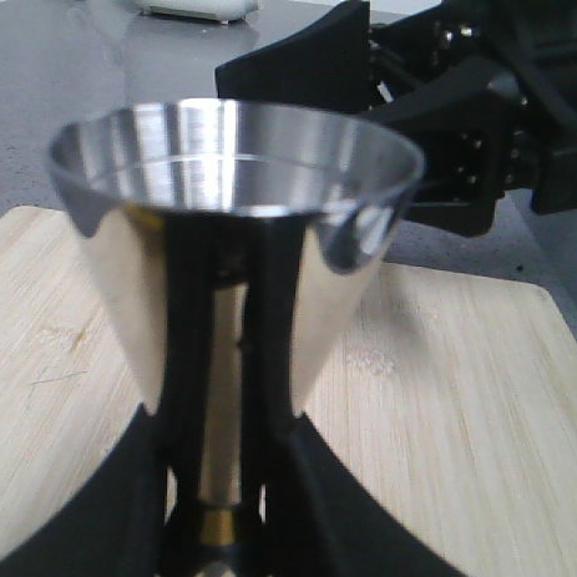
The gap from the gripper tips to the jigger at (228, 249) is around 0.065 metres.
